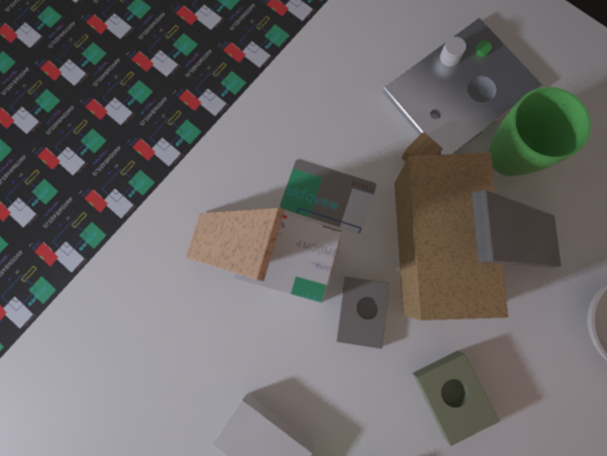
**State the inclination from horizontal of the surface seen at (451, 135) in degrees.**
0

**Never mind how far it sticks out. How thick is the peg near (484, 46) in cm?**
1.4

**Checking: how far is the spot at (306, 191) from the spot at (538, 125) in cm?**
22.9

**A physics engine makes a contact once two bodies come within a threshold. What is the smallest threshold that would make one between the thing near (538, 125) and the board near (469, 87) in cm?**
1.2

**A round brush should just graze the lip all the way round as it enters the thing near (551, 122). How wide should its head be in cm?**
5.8

